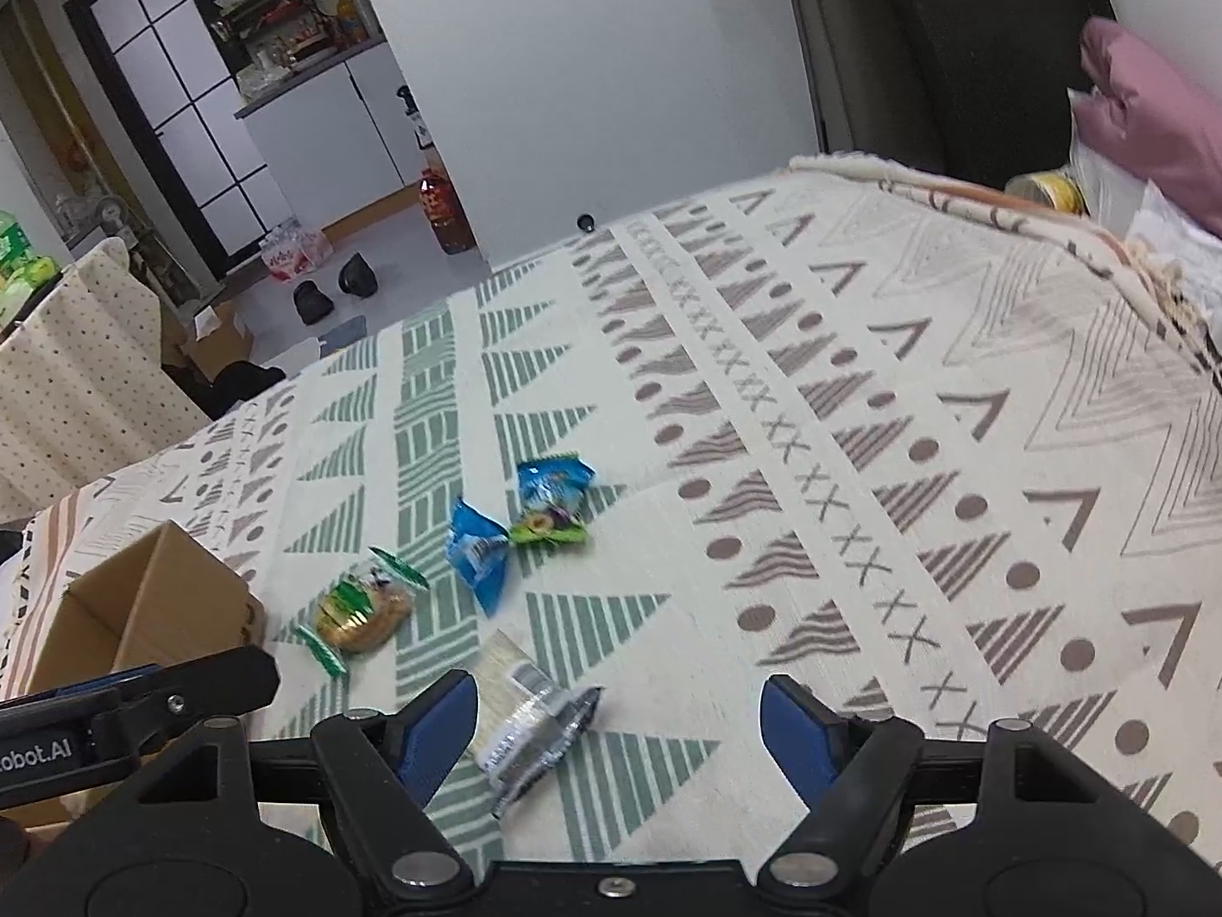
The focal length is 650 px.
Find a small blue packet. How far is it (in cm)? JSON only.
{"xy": [475, 549], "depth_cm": 33.3}
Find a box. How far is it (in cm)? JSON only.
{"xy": [226, 343], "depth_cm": 180.8}
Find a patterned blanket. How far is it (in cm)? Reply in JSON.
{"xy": [902, 444], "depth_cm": 32.7}
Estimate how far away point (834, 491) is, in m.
0.326
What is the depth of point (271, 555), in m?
0.446
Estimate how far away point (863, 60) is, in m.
0.500
